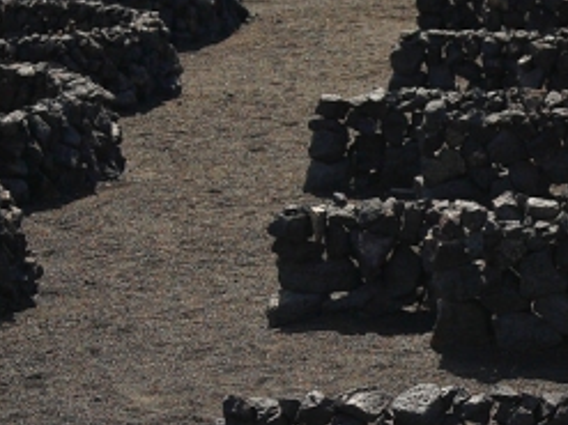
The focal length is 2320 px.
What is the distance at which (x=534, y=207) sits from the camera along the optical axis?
13596mm

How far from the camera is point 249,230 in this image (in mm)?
16467

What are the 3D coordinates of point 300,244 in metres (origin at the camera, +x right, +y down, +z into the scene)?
(0.10, 0.20, 14.30)

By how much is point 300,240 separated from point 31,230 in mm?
3146

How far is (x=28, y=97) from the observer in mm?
19418

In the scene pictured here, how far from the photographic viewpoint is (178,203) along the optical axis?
1738cm

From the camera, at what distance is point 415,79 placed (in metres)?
20.3

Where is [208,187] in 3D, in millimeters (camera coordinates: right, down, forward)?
(-580, -195, 17895)

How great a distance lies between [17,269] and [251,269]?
159cm

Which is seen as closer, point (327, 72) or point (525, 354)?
point (525, 354)

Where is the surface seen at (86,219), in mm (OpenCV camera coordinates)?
(-1434, 49, 17058)

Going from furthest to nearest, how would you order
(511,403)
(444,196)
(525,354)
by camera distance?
1. (444,196)
2. (525,354)
3. (511,403)

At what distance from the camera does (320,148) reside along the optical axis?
696 inches

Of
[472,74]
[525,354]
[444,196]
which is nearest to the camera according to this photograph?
[525,354]

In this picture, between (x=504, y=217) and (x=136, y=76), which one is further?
(x=136, y=76)

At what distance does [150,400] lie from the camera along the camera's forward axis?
41.7ft

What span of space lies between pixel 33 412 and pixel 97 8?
1064 centimetres

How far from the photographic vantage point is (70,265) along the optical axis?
15804mm

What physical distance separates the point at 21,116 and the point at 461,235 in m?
5.33

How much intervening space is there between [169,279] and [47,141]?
9.37ft

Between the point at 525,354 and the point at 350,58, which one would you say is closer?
the point at 525,354

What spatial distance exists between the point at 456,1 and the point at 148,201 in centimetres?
740

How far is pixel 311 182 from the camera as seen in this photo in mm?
17661
